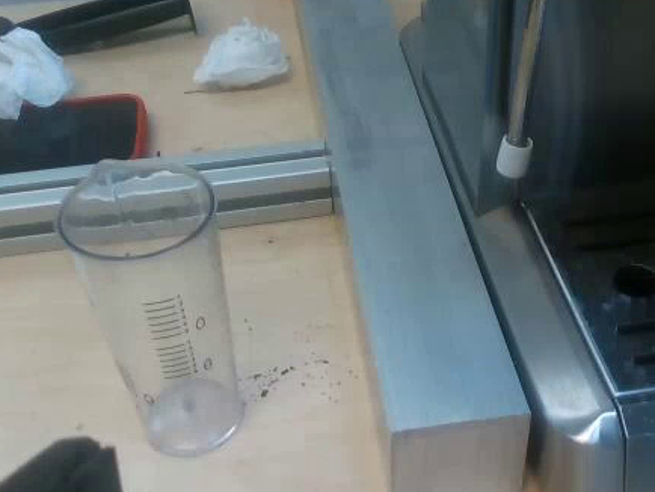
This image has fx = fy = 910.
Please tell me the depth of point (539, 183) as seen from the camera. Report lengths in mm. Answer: 386 mm
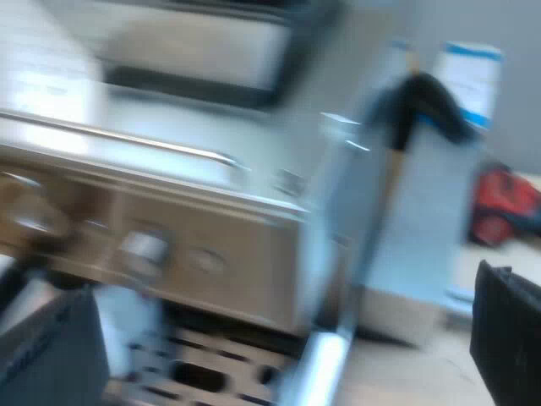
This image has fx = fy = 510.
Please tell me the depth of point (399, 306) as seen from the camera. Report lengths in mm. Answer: 477 mm
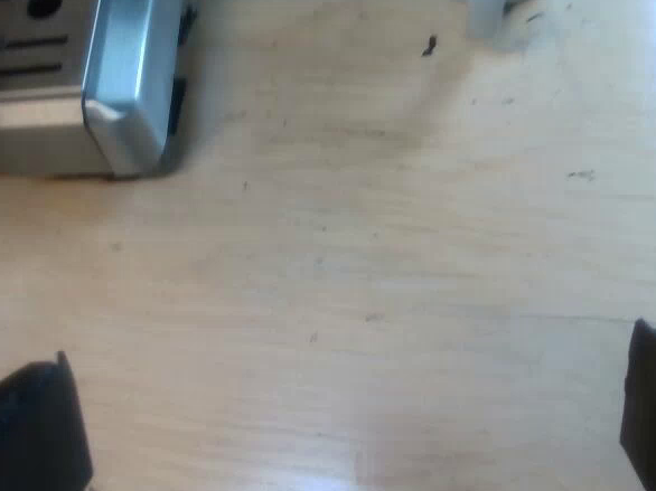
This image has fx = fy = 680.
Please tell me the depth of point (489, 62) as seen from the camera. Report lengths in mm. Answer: 358 mm
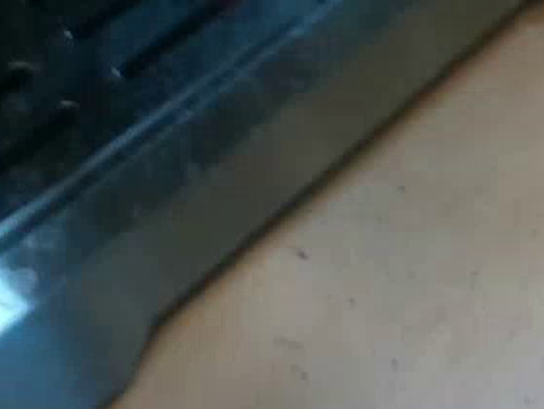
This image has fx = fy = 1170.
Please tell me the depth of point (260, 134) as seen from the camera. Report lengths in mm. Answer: 252 mm
